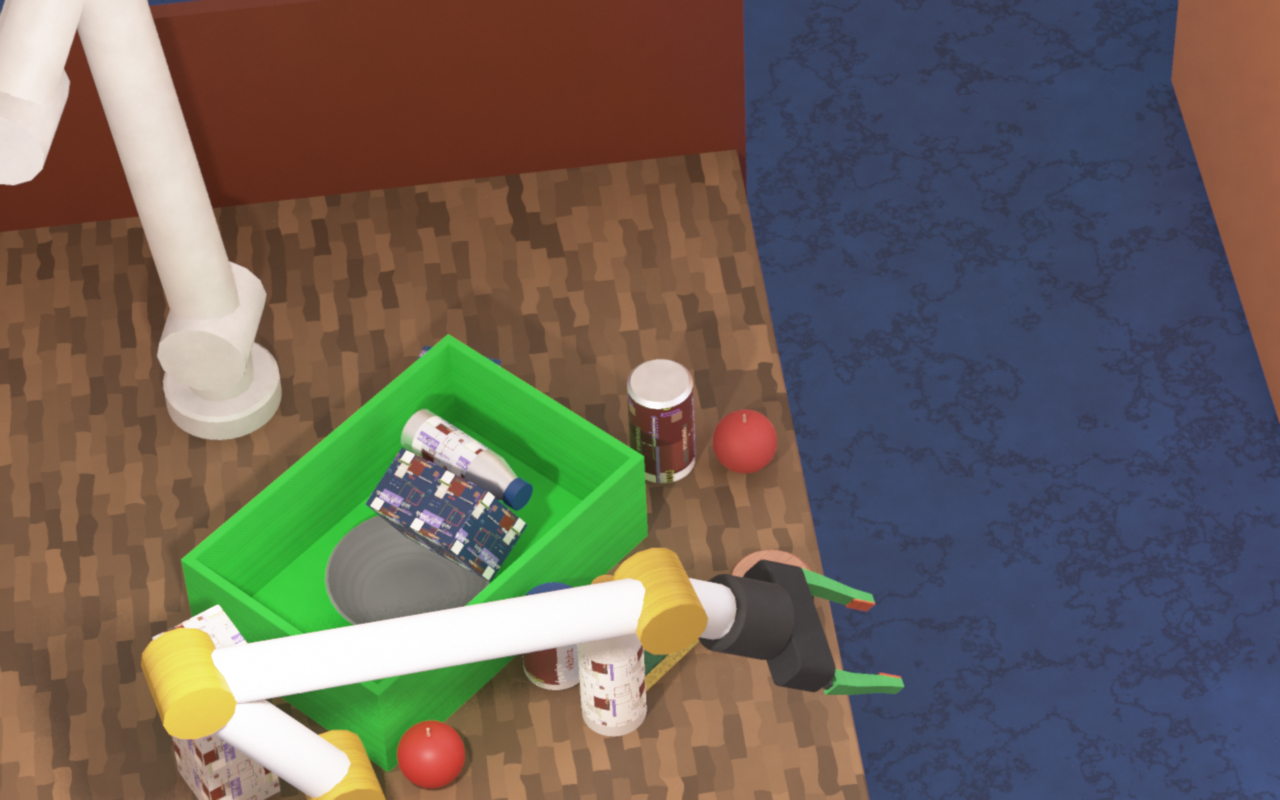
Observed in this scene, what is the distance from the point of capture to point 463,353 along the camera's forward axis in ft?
12.98

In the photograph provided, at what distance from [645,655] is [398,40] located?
0.75m

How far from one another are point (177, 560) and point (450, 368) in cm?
33.6

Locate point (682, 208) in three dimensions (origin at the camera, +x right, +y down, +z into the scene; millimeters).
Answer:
(46, -206, 4251)

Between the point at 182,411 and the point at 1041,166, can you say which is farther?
the point at 1041,166

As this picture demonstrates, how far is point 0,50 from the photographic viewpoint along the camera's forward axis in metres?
3.64

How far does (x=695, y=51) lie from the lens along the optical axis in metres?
4.19

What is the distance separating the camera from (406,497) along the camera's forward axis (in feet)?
12.60

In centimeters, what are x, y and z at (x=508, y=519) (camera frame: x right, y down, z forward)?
(-12.8, 11.6, 383.1)

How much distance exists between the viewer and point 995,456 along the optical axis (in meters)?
4.89

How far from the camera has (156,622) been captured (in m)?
3.89

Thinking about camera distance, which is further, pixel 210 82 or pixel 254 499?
pixel 210 82

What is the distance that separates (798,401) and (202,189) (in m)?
1.29

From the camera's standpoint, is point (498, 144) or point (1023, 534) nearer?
point (498, 144)

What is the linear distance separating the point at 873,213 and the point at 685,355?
1.12 meters

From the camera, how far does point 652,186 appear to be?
4275 millimetres

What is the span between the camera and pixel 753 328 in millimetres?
4129
